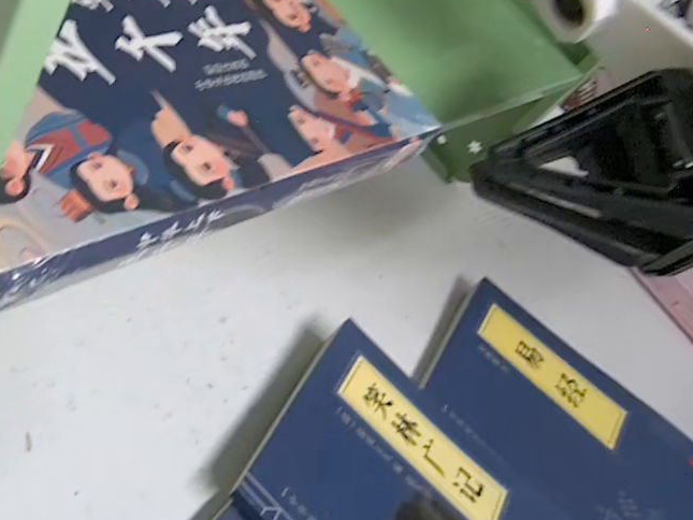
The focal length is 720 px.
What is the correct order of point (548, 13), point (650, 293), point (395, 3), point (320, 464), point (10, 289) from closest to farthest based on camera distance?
point (10, 289) < point (320, 464) < point (548, 13) < point (395, 3) < point (650, 293)

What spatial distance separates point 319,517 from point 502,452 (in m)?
0.148

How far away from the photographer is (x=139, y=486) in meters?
0.347

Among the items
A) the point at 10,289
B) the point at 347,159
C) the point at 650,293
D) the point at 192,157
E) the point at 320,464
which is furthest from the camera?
the point at 650,293

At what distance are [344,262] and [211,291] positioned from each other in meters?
0.114

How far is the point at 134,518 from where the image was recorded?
340mm

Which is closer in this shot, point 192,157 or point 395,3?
point 192,157

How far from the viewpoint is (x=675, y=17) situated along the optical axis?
409 millimetres

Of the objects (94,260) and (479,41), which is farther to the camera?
(479,41)

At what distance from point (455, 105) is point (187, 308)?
0.605 feet

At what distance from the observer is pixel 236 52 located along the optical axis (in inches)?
12.16

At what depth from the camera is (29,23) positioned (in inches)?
5.08

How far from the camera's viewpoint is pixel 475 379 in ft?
1.681

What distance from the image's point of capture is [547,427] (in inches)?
20.57

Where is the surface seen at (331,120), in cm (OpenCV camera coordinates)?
(-0.7, -5.5, 31.9)

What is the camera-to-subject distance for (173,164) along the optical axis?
0.250 metres

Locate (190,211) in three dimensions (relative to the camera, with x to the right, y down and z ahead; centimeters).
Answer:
(-5.1, -1.4, 24.5)

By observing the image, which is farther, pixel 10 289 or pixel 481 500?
pixel 481 500

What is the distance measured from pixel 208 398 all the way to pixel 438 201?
289mm

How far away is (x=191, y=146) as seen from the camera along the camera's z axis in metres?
0.260

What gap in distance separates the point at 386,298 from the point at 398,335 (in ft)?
0.082

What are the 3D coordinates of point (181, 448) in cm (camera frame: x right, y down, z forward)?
(-8.2, 8.7, 37.3)

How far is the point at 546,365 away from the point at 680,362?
0.172m
